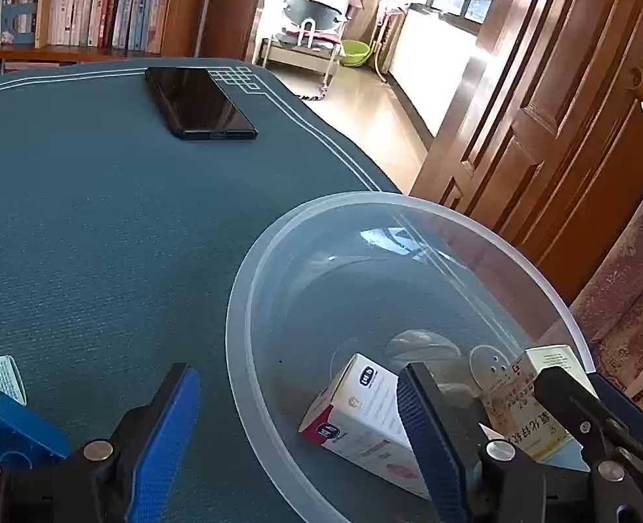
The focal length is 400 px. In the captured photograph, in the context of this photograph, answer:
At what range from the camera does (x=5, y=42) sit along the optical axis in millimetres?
795

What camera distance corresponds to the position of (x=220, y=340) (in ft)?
0.618

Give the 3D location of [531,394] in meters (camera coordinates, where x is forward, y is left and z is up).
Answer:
(0.171, -0.104, -0.064)

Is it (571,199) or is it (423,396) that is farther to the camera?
(571,199)

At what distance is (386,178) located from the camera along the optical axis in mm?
362

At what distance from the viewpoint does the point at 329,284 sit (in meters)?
0.230

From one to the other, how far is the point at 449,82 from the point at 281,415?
120.91 inches

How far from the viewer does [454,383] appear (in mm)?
207

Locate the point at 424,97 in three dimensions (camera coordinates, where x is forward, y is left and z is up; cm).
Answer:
(312.5, -88.2, 137.4)

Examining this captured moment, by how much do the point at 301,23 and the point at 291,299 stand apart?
2.797 meters

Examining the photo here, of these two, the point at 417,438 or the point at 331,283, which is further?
the point at 331,283

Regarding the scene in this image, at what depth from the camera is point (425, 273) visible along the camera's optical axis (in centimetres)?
26.1

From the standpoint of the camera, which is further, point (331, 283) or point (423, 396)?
point (331, 283)

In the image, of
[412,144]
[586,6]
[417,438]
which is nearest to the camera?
[417,438]

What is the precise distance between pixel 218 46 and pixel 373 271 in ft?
3.499

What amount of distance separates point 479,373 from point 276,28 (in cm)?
303.7

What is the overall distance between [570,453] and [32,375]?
0.919 ft

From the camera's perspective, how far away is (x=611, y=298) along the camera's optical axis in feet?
1.640

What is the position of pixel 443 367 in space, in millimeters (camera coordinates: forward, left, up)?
(214, -69, -59)

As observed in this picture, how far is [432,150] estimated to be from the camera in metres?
1.417

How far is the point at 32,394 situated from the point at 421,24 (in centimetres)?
424.0

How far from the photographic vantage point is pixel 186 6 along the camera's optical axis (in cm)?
82.6

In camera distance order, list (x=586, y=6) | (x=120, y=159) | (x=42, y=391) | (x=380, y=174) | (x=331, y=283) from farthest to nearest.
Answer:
1. (x=586, y=6)
2. (x=380, y=174)
3. (x=120, y=159)
4. (x=331, y=283)
5. (x=42, y=391)
